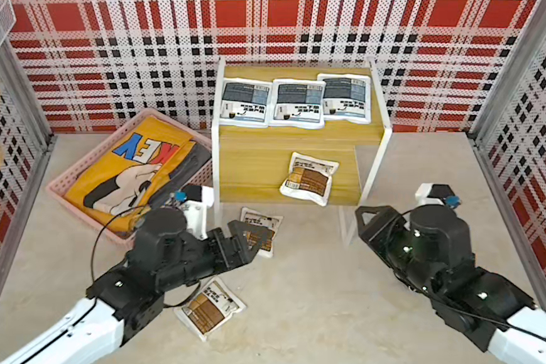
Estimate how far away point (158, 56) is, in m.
1.109
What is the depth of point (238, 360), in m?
0.862
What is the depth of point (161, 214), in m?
0.620
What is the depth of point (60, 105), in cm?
121.8
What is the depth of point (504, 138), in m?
1.181
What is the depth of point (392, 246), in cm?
67.2
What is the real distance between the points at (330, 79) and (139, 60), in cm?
50.3
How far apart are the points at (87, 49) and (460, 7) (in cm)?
84.5
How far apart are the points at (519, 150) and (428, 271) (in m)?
0.703
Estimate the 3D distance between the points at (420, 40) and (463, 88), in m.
0.206
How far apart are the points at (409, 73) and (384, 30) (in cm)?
15.7
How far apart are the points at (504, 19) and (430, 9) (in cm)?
17.4
